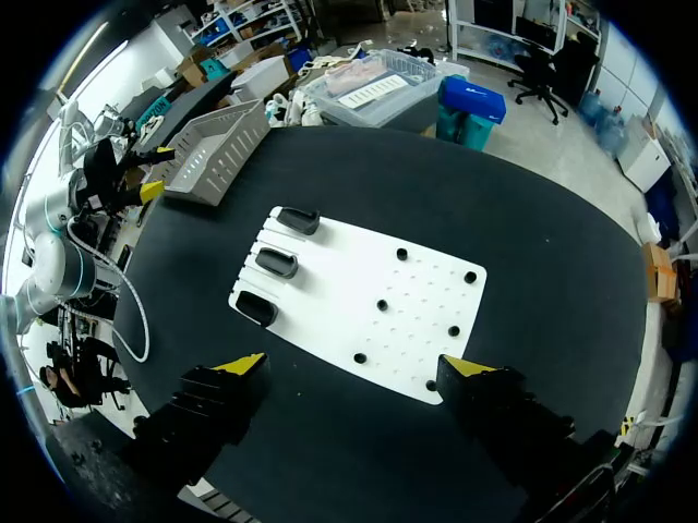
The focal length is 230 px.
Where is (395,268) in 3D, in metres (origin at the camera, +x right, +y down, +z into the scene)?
(0.046, -0.006, 0.252)

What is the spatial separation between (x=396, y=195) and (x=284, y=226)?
158 millimetres

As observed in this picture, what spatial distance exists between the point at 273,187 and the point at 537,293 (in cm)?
41.1

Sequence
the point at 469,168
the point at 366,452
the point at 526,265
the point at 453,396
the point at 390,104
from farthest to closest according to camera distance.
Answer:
the point at 390,104
the point at 469,168
the point at 526,265
the point at 366,452
the point at 453,396

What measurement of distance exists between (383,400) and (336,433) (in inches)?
2.74

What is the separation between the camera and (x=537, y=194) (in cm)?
24.5

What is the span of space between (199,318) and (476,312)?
1.277 feet

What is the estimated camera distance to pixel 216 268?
321 mm

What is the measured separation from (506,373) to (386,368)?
159 millimetres

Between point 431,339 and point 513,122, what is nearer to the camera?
point 431,339

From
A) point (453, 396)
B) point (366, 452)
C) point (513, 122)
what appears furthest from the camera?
point (513, 122)

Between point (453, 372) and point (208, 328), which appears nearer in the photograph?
point (453, 372)

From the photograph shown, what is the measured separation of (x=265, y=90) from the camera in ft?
3.724

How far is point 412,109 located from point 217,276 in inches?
25.47

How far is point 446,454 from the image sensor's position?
18.3cm

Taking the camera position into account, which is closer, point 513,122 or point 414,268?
point 414,268

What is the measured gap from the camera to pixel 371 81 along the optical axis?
22.12 inches

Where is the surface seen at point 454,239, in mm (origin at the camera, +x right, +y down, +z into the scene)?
(120, -41, 255)

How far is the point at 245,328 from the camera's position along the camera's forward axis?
0.280m

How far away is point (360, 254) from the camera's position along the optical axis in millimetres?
266

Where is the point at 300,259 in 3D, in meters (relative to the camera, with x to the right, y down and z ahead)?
(-0.067, -0.017, 0.281)

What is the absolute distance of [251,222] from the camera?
331mm

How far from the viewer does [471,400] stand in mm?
67
